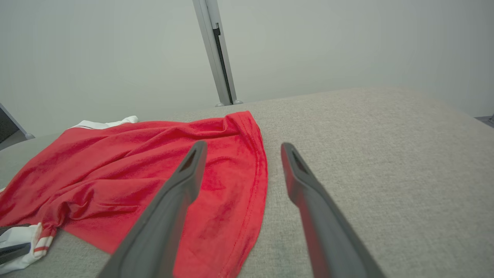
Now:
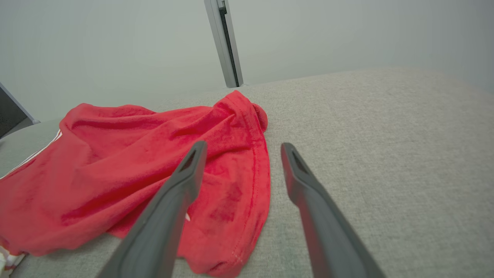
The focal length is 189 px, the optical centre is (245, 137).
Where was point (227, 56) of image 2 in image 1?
[221, 74]
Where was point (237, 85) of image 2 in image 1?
[231, 102]
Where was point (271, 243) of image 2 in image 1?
[256, 262]
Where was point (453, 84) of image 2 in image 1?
[430, 105]
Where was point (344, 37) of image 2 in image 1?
[331, 57]
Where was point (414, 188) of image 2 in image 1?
[389, 208]
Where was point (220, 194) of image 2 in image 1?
[208, 216]
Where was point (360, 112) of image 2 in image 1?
[343, 133]
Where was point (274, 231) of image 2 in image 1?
[259, 251]
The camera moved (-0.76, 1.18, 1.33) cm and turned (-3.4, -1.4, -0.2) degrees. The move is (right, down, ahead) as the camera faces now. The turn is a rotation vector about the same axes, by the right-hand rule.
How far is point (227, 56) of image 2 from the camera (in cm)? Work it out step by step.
Same point in image 1: (221, 74)
Lens distortion: small
Without the rotation = (221, 74) rotated by (3.4, 1.4, 0.2) degrees = (225, 61)
Parallax in y = 61 - 56 = 5 px, too small to triangulate
Estimated depth ≈ 60.7 cm
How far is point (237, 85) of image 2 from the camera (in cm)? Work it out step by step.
Same point in image 1: (231, 102)
Lens distortion: small
Without the rotation = (231, 102) rotated by (3.4, 1.4, 0.2) degrees = (236, 90)
Parallax in y = 90 - 85 = 5 px, too small to triangulate
Estimated depth ≈ 67.3 cm
